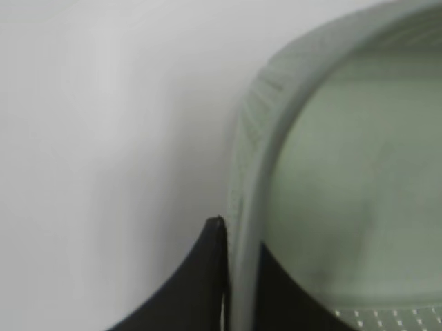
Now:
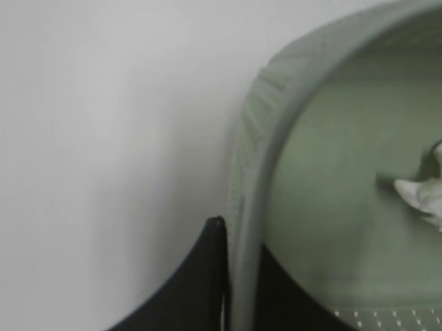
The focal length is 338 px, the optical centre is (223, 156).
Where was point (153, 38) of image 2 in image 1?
[142, 58]
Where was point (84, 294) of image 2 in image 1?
[75, 312]
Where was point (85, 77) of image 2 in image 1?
[73, 97]
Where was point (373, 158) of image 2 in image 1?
[365, 186]
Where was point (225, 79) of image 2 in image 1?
[216, 99]
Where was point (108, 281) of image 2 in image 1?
[99, 300]
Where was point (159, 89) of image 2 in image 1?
[149, 110]
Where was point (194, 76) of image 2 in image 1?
[185, 96]
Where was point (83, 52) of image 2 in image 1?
[71, 72]
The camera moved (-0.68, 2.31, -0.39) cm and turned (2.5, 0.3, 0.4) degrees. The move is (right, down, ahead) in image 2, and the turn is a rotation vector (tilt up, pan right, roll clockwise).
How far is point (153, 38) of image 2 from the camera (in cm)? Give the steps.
Match in image 1: (142, 58)
Lens distortion: small
Corrected for the turn = (142, 58) rotated by (-2.5, -0.3, -0.4) degrees = (140, 74)
Disparity in y = 74 − 38 = 36 px
Pixels from centre = 74 − 156 = -82 px
Depth = (focal length × move down − pixels from centre × move ahead) / disparity = (338 × 2.31 − (-82) × (-0.39)) / 36 = (780.78 − 31.98) / 36 = 748.8 / 36 = 20.8 cm
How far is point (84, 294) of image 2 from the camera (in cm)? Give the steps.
Match in image 1: (75, 312)
Lens distortion: small
Corrected for the turn = (75, 312) rotated by (-2.5, -0.3, -0.4) degrees = (71, 332)
Disparity in y = 332 − 294 = 38 px
Pixels from centre = 332 − 156 = 176 px
Depth = (focal length × move down − pixels from centre × move ahead) / disparity = (338 × 2.31 − 176 × (-0.39)) / 38 = (780.78 − (-68.64)) / 38 = 849.42 / 38 = 22.4 cm
